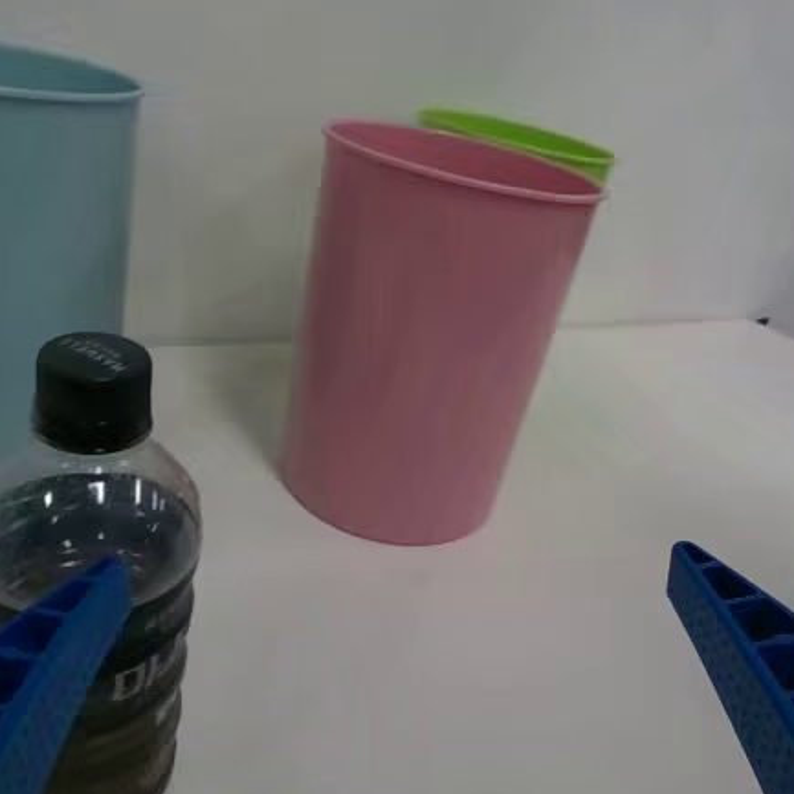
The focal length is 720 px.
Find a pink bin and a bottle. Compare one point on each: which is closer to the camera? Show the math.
Pink bin: pixel (426, 338), depth: about 37.5 cm
Bottle: pixel (149, 635), depth: about 21.4 cm
Compare the depths: 21.4 < 37.5
Closer: bottle
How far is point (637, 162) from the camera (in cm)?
77.5
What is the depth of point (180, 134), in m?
0.53
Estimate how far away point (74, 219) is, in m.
0.35
